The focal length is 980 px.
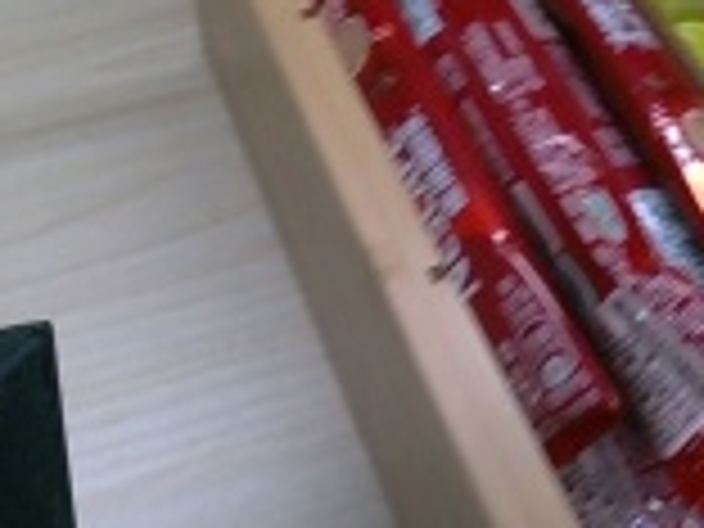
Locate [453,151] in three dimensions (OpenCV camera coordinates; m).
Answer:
(0.019, -0.021, 0.183)

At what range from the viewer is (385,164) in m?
0.18

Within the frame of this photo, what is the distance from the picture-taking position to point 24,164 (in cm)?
28.2

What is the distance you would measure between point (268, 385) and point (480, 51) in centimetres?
9.6

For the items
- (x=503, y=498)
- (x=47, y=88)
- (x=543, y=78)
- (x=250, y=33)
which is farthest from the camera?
(x=47, y=88)

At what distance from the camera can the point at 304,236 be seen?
0.23 metres

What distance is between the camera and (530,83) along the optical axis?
187 millimetres

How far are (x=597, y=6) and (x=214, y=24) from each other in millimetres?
117

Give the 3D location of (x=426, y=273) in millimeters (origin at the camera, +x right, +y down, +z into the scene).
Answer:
(13, 2, 168)

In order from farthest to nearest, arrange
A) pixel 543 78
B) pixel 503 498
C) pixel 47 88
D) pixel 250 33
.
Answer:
pixel 47 88 → pixel 250 33 → pixel 543 78 → pixel 503 498

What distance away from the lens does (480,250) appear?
173 millimetres

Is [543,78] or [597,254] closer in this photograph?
[597,254]

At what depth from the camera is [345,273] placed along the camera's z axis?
0.20 meters

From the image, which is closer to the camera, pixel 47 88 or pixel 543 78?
pixel 543 78

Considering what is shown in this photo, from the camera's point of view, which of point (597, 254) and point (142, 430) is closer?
point (597, 254)

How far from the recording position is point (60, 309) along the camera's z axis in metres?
0.25

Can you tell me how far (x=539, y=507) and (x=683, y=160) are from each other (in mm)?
72

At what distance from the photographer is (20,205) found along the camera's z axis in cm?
27.3

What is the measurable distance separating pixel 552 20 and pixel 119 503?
143 millimetres

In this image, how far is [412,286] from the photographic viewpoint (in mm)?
166

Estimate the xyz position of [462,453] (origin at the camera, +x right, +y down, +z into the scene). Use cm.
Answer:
(1.7, 2.9, 14.8)

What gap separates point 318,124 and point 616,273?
2.54 inches

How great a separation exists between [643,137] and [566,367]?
0.170ft
